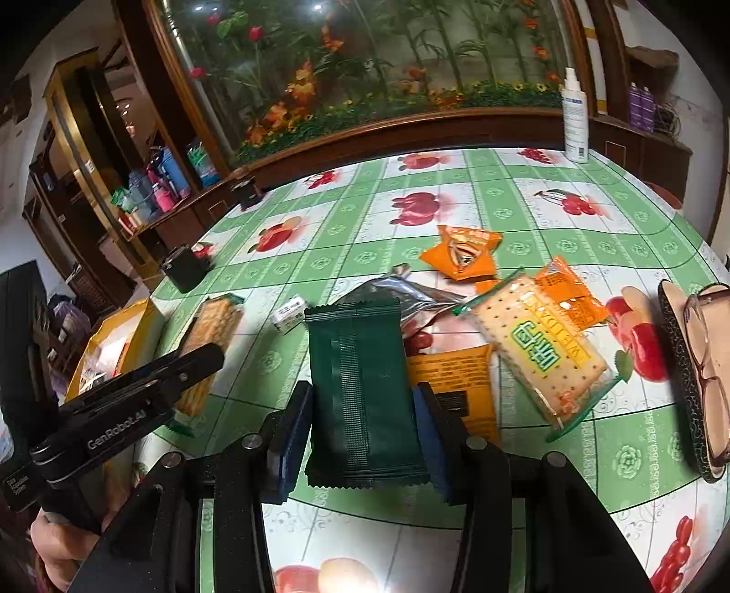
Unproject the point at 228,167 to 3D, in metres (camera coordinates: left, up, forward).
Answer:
(0.700, 0.783, 1.220)

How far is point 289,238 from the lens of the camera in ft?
1.21

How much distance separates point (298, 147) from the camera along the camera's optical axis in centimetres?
107.4

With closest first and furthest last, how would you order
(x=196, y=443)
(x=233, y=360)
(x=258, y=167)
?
(x=196, y=443), (x=233, y=360), (x=258, y=167)

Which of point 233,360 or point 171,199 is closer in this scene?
point 233,360

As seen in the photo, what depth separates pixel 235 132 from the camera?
1.11 meters

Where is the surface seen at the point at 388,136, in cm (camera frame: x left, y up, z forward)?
(-11.6, 73.4, 98.4)

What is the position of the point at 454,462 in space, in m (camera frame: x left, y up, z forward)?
(-0.026, -0.041, 0.067)

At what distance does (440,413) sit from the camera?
0.09 meters

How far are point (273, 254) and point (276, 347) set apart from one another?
0.17 meters

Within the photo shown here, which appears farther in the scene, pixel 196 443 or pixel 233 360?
pixel 233 360

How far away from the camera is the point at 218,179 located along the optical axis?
4.055ft

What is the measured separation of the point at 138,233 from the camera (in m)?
1.42

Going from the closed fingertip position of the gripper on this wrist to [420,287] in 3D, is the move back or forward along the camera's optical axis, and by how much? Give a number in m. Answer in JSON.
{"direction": "forward", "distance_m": 0.065}

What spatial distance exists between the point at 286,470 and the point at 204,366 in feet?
0.37

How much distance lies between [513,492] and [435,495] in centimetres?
7.5

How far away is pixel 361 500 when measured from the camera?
5.13 inches

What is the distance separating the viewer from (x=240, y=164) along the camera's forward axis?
1.21m

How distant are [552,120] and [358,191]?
1033 mm

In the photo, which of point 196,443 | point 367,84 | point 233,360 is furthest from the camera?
point 367,84

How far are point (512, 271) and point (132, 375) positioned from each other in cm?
30.9

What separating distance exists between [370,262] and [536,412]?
0.653 feet

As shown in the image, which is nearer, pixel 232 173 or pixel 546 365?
pixel 546 365

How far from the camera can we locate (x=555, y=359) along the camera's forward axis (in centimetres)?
12.6

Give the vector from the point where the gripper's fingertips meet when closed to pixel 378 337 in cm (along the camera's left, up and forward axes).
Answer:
(-0.8, 2.5, 0.7)

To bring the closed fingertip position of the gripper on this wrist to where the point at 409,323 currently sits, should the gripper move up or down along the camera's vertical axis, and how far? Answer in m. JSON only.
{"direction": "up", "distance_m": 0.031}

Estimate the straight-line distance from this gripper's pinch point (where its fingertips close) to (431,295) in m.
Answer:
0.09
